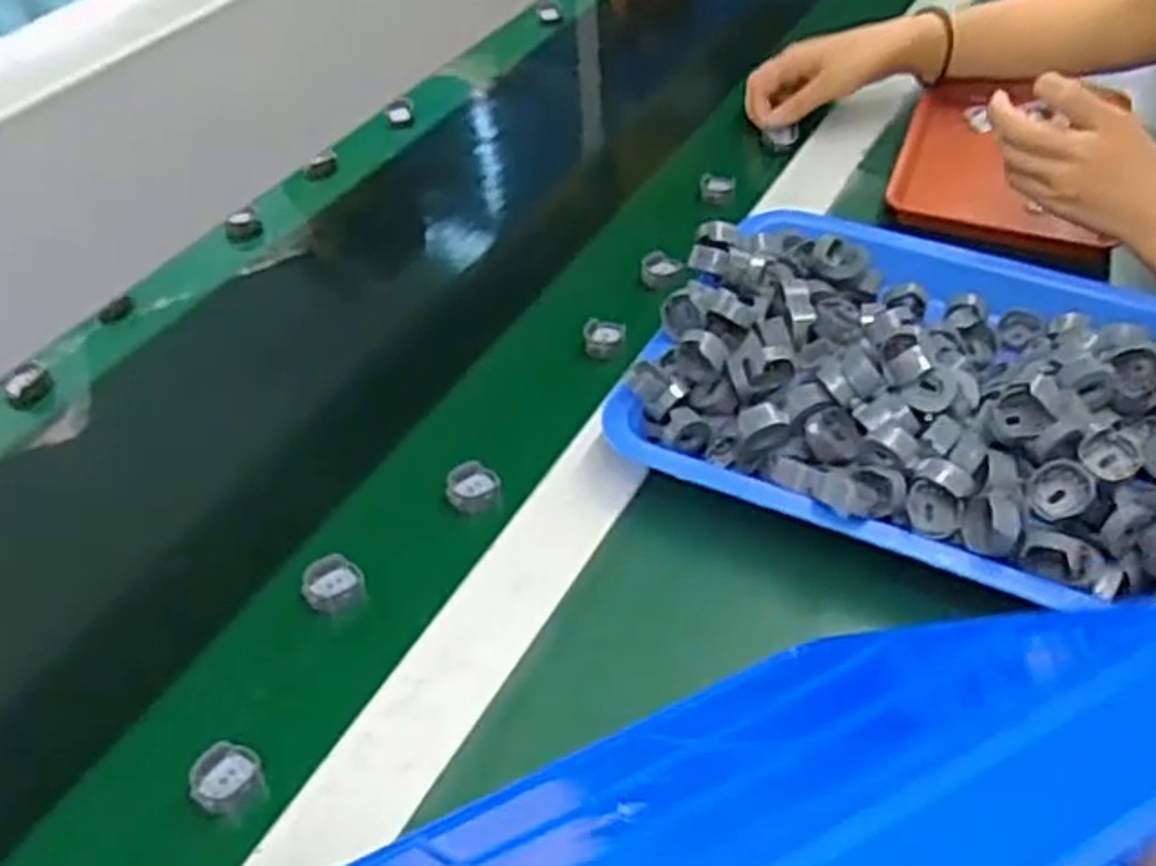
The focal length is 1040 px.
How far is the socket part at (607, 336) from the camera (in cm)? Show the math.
Opposite edges: (582, 339), (626, 339)
Real span ≈ 2.8 cm
Apparent span = 626 − 582 = 44 px
Depth = focal length × real span ÷ apparent span = 1040 × 2.8 ÷ 44 = 66.2 cm
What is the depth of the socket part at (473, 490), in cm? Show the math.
Opposite edges: (445, 487), (501, 487)
Real span ≈ 3.1 cm
Apparent span = 501 − 445 = 56 px
Depth = focal length × real span ÷ apparent span = 1040 × 3.1 ÷ 56 = 57.6 cm
